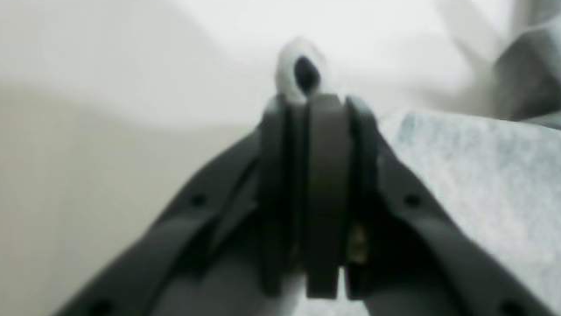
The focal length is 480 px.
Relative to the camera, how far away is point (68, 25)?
0.17 metres

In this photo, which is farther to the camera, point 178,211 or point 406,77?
point 406,77

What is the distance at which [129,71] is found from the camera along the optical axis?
17.3cm

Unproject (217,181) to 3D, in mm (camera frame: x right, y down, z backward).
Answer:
(-12, 5, -92)

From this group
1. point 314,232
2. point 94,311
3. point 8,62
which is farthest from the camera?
point 8,62

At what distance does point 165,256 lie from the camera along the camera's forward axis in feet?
0.24

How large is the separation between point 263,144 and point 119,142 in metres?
0.09

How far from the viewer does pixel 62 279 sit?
0.17 metres

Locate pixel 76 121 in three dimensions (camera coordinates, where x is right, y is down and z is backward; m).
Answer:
(-0.070, -0.013, -0.170)

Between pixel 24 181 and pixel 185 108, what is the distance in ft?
0.19

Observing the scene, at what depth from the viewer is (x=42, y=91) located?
169mm

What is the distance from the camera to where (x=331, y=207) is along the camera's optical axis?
0.09m

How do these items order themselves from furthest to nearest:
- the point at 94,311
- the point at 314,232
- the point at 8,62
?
the point at 8,62, the point at 314,232, the point at 94,311

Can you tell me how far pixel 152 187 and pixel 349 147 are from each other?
9.7 cm

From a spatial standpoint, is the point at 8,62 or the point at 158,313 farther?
the point at 8,62

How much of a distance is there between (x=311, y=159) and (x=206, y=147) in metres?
0.09

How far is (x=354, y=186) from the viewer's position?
96mm

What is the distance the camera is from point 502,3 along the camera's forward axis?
193 millimetres

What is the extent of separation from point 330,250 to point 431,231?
2.5cm

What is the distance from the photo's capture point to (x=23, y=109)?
16.8cm

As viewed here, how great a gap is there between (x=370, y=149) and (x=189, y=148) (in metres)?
0.09

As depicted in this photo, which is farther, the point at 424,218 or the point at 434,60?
the point at 434,60

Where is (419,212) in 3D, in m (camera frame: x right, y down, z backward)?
(0.024, 0.010, -0.082)
